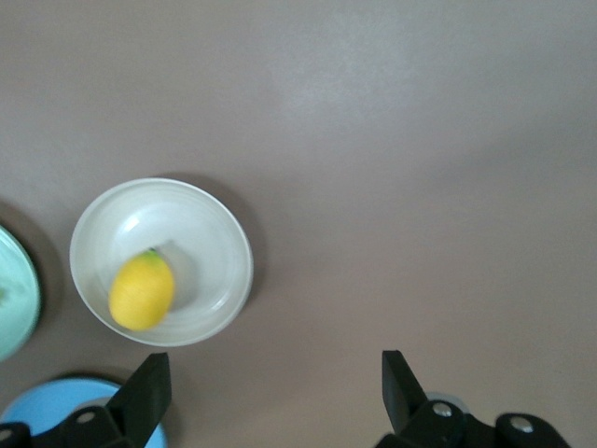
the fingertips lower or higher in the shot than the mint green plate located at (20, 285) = lower
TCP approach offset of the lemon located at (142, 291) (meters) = 0.190
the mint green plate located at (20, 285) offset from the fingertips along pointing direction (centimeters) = 24.2
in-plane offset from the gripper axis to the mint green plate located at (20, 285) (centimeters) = left by 30.6 and down by 3.6
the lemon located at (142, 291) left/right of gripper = left
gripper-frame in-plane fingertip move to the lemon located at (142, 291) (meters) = left by 0.144 and down by 0.027
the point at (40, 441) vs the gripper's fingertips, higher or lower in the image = lower
